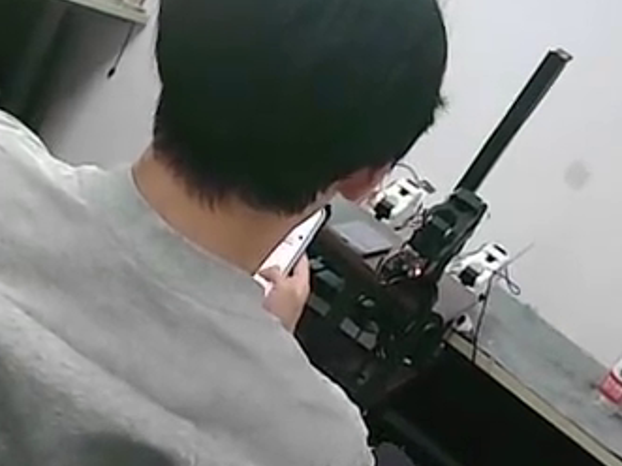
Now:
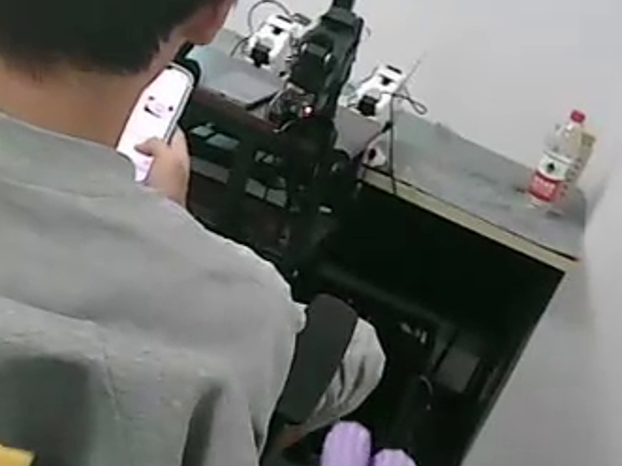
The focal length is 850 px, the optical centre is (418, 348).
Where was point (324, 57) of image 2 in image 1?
[445, 230]
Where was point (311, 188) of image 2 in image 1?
[400, 340]
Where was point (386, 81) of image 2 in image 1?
[490, 259]
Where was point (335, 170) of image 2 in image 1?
[427, 329]
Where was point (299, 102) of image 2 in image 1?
[412, 263]
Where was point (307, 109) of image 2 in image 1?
[417, 271]
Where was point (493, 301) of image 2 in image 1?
out of view
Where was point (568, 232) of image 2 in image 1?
out of view
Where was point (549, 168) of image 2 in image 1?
out of view
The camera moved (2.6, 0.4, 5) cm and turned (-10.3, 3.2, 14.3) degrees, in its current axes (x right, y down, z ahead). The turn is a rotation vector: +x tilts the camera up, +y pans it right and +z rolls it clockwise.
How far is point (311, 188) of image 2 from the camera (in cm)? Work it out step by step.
Match in image 1: (400, 340)
Lens distortion: small
Corrected for the turn = (400, 340) rotated by (10.3, -3.2, -14.3) degrees = (331, 197)
Parallax in x = 331 - 311 = 20 px
Pixels from centre = 331 - 418 = -87 px
Depth = (focal length * move right - pixels from centre * move ahead) / parallax = (850 * 2.6 - (-87) * 5) / 20 = (2210 - (-435)) / 20 = 2645 / 20 = 132.2 cm
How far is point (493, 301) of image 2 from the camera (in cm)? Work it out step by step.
Match in image 1: out of view, so can't triangulate
Depth: about 201.4 cm
